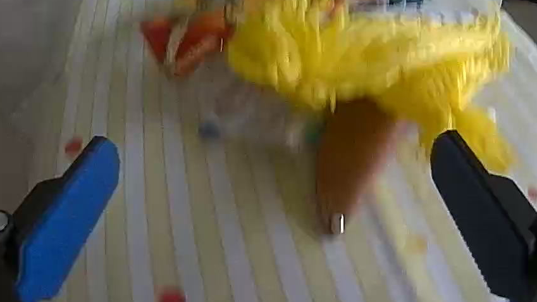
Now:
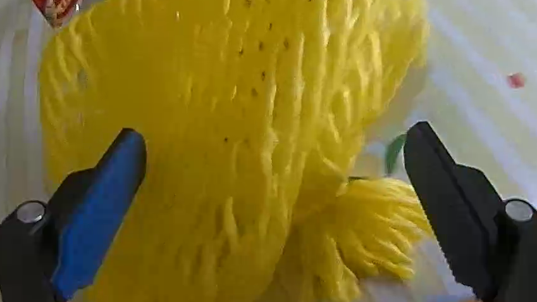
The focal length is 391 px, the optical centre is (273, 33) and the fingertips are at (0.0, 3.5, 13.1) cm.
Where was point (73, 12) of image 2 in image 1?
[193, 75]
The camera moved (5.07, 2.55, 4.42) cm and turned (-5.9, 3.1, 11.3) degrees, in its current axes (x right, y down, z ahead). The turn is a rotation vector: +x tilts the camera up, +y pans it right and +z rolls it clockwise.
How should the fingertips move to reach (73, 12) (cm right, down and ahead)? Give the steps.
Match in image 1: (193, 75)
Lens distortion: too large to triangulate
Depth by eye: about 20.0 cm
Right of the camera: about -11.4 cm
Down from the camera: about -1.2 cm
Offset = (right, down, depth) - fingertips = (-11.4, -1.2, 20.0) - (0.0, 3.5, 13.1) = (-11.4, -4.7, 6.9) cm
If I closed now, would that point be between the fingertips? no
